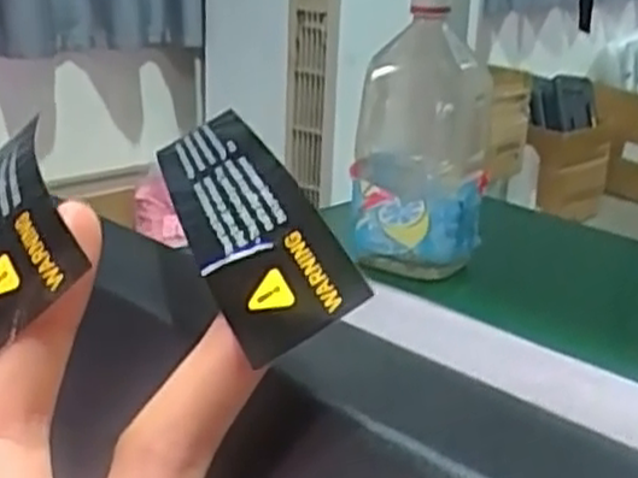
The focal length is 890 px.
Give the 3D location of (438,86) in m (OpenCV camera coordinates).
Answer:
(0.091, -0.116, 0.675)

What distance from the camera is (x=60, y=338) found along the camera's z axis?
153 mm

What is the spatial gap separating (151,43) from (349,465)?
2.036m

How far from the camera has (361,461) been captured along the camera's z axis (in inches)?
6.24

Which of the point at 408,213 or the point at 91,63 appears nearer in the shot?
the point at 408,213

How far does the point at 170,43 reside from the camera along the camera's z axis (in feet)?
6.758

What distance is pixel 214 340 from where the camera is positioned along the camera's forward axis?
0.159m

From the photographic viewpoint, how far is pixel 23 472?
145 millimetres

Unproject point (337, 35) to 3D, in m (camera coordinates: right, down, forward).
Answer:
(0.037, -0.416, 1.807)

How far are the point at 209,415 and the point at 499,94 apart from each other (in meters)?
2.459

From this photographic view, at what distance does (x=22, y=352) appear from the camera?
0.486 feet

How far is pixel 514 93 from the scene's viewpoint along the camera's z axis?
2.539 metres

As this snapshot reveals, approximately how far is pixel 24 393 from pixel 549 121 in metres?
2.858

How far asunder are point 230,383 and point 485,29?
2.745 meters

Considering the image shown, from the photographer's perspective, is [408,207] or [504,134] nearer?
[408,207]

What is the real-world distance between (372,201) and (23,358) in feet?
1.827

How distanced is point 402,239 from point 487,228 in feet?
0.975

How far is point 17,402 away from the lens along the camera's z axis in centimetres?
14.8

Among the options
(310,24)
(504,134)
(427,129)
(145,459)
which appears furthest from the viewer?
(504,134)

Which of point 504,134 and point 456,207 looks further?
point 504,134

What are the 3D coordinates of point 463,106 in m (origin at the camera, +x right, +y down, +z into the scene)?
(0.105, -0.097, 0.647)

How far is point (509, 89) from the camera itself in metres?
2.534

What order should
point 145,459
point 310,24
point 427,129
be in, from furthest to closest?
point 310,24 > point 427,129 > point 145,459
